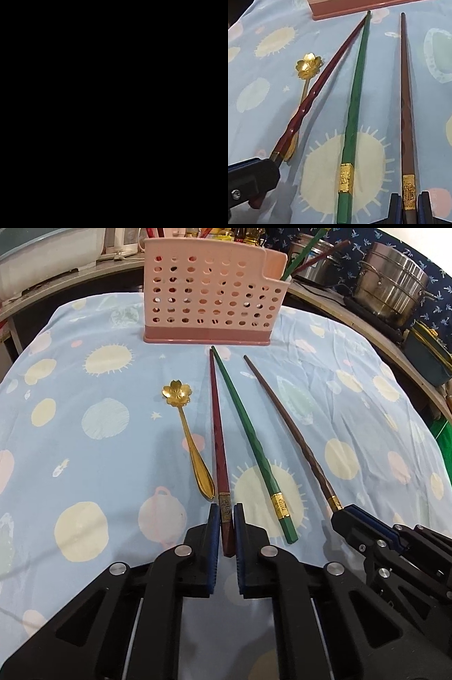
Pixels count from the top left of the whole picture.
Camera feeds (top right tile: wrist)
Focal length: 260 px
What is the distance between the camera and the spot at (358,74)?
225 mm
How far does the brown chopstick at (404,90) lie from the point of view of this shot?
180 mm
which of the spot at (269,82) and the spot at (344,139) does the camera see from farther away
the spot at (269,82)
